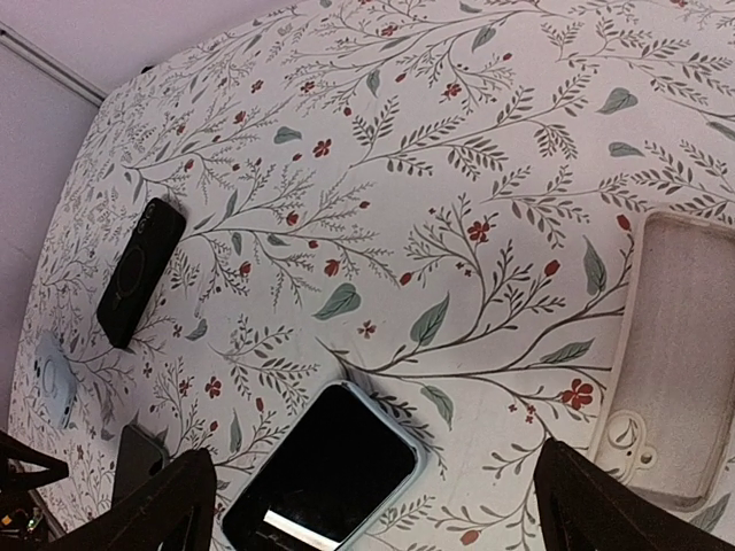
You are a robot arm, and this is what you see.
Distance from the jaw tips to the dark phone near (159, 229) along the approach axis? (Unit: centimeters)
Estimated 26.5 centimeters.
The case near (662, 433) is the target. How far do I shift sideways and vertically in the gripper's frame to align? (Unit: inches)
To line the gripper up with the case near (662, 433) in its own frame, it should move 5.6 inches right and 1.8 inches down.
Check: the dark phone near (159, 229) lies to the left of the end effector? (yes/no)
Yes.
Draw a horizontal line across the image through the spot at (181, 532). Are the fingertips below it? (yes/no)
No.
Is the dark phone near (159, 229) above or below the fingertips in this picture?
In the picture, the dark phone near (159, 229) is above the fingertips.
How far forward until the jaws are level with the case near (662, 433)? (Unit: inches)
1.3 inches.
